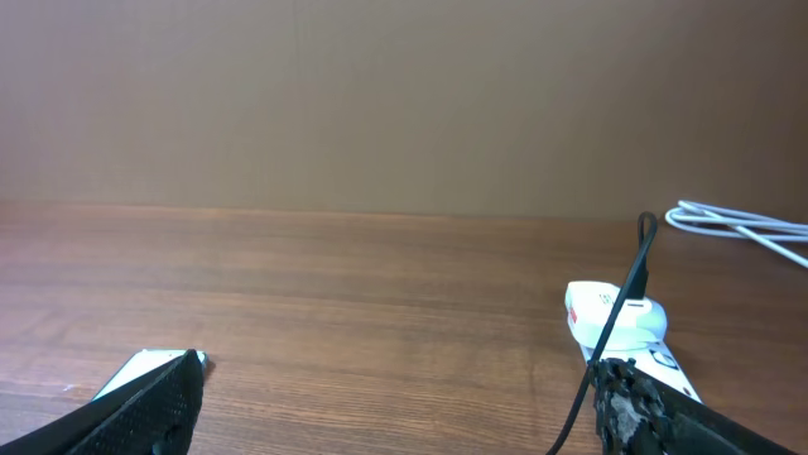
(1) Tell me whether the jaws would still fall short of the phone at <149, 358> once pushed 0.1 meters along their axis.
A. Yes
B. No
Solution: A
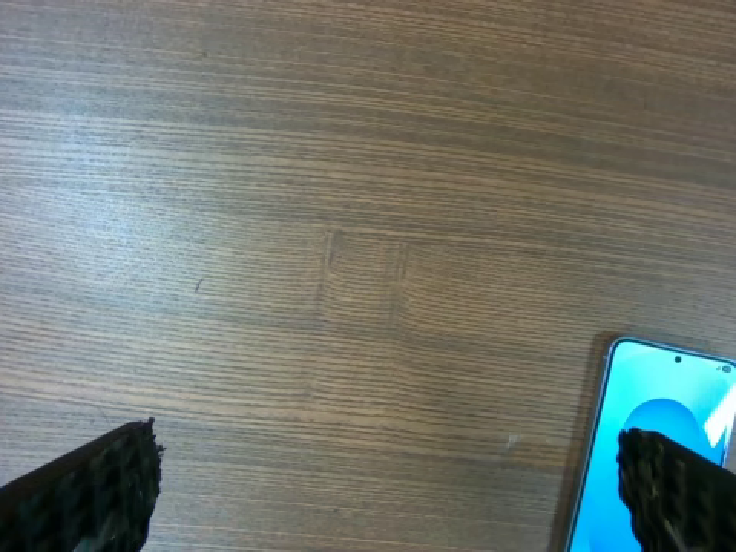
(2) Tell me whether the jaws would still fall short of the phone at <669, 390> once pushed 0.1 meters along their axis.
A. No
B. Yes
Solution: B
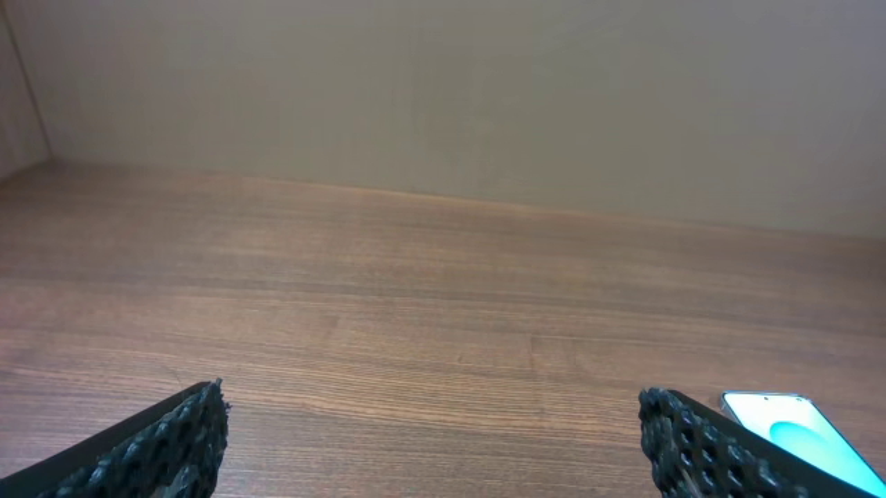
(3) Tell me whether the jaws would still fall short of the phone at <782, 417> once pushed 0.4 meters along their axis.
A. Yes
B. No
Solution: B
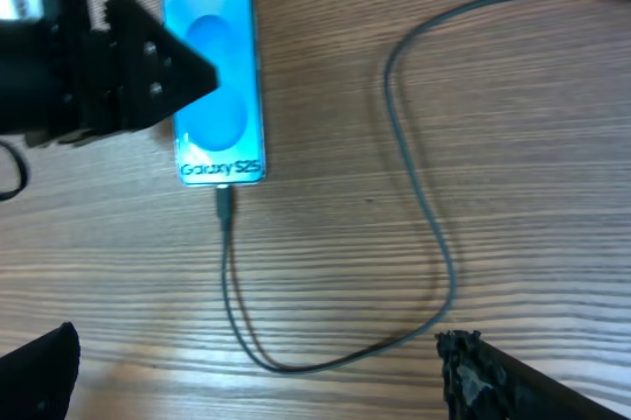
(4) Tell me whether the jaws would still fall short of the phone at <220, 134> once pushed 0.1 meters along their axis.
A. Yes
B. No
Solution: A
